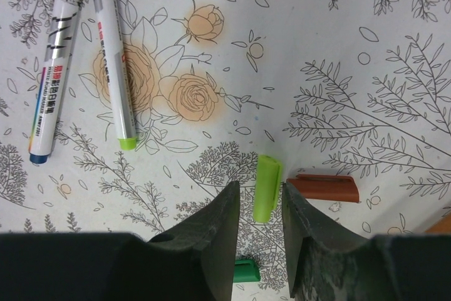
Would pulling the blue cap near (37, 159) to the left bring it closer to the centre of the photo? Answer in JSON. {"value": "no"}
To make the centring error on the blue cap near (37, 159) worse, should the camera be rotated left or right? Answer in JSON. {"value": "right"}
